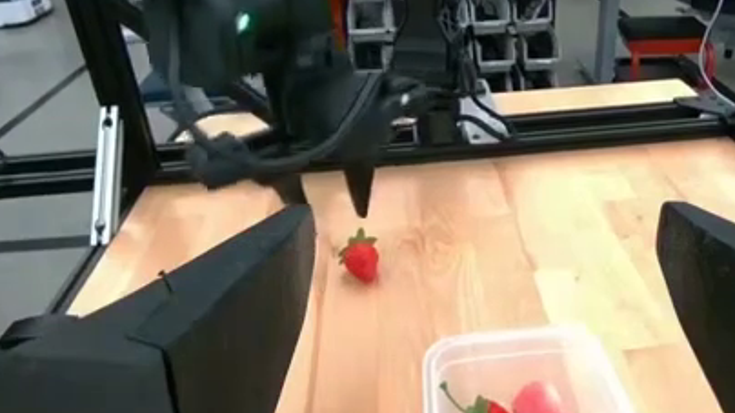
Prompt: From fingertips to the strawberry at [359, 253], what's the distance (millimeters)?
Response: 435

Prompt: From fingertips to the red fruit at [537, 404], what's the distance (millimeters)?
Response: 329

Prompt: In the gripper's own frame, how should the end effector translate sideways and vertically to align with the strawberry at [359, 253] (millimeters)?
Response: left 73; down 236

